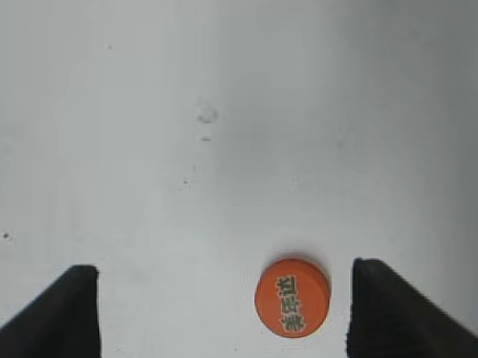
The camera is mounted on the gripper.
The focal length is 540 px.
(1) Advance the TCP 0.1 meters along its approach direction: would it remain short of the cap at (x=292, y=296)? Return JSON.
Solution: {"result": false}
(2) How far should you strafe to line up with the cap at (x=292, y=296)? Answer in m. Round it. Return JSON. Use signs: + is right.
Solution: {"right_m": 0.03}
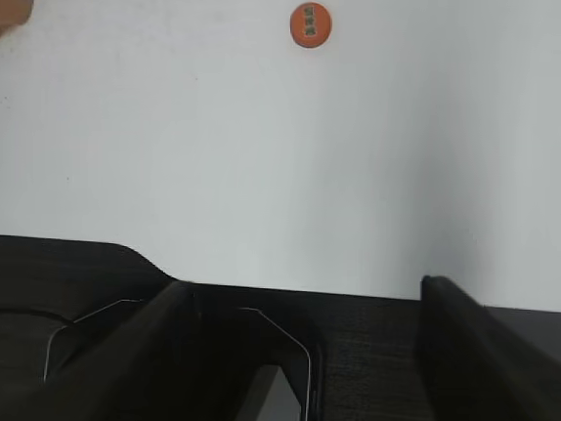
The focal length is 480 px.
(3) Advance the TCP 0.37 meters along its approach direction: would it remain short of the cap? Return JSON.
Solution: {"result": false}
